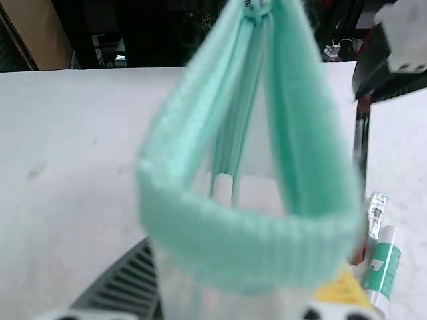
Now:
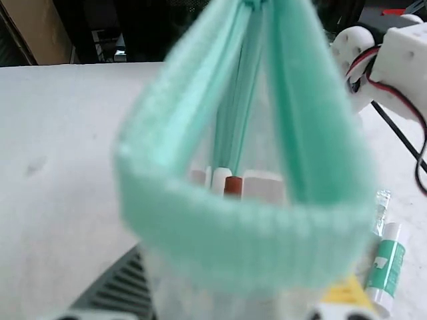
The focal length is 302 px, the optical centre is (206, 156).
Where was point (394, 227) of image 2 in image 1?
[390, 230]
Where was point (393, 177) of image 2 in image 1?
[389, 180]
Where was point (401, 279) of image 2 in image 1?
[397, 281]
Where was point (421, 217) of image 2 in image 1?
[417, 220]
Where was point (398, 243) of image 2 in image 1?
[394, 246]
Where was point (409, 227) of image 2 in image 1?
[405, 230]
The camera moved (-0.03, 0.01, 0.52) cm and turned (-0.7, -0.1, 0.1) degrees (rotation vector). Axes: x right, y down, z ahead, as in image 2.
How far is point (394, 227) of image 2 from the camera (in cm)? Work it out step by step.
Match in image 1: (390, 230)
Lens distortion: small
Without the rotation = (390, 230) rotated by (0.7, 0.1, -0.1) degrees = (390, 226)
Shift in x = 390 − 394 = -4 px, too small to triangulate
Depth ≈ 27.7 cm
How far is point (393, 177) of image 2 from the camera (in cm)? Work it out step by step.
Match in image 1: (389, 180)
Lens distortion: small
Without the rotation = (389, 180) rotated by (0.7, 0.1, -0.1) degrees = (390, 176)
Shift in x = 390 − 393 = -3 px, too small to triangulate
Depth ≈ 31.8 cm
